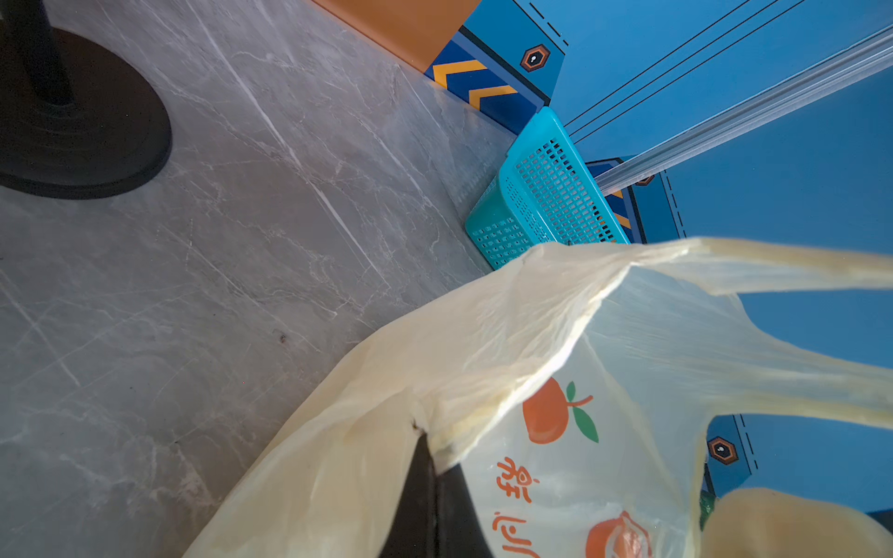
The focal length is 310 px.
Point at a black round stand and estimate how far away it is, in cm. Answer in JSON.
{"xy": [85, 124], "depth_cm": 21.3}
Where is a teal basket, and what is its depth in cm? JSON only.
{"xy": [541, 202], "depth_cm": 59.6}
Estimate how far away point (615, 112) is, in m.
0.642
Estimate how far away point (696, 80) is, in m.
0.576
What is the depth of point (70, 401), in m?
0.189
